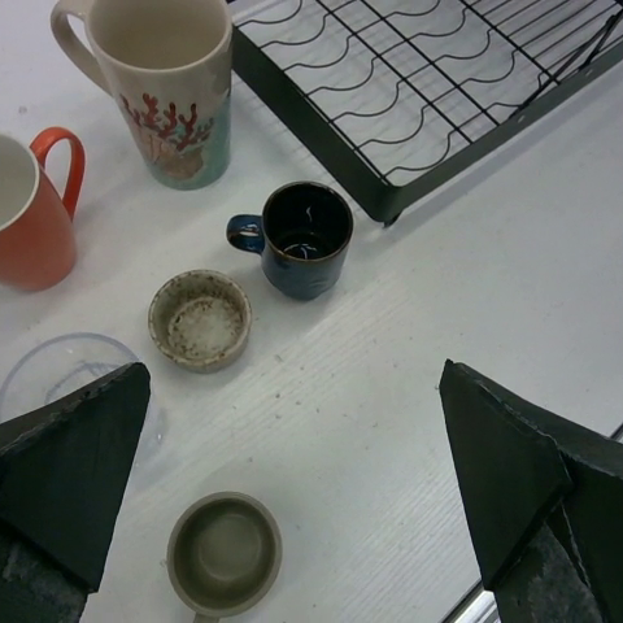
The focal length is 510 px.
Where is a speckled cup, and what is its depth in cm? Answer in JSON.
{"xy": [199, 312], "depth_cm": 39.0}
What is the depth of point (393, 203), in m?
0.393
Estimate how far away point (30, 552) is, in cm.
9.1
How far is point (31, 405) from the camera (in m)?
0.361
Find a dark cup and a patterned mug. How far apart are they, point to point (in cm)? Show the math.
Dark cup: at (300, 236), depth ≈ 40.3 cm
Patterned mug: at (158, 57), depth ≈ 37.7 cm
Offset across the image ≈ 16.8 cm
Depth offset = 40.3 - 37.7 = 2.6 cm
Straight-line distance = √(offset across the image² + depth offset²) = √(16.8² + 2.6²) = 17.0 cm
